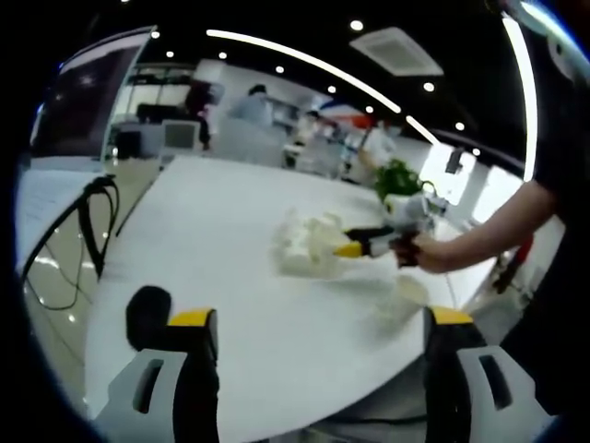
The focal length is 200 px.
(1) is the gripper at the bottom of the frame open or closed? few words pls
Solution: Open, jaws wide apart
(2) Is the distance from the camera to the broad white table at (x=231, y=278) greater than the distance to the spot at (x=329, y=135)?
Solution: Nope
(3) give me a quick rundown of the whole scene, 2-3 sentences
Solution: A fisheye view of a bright office-like room with a white table in the middle and a pale, cluttered pile on it. A person's arm reaches in from the right holding a black and yellow tool, with a green plant just behind. Several people are in the background under strip lights and a dark ceiling.
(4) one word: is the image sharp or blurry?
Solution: Blurry
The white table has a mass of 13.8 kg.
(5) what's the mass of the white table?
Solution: The white table has a mass of 13.8 kg.
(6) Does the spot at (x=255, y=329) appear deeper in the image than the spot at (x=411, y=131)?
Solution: Nope
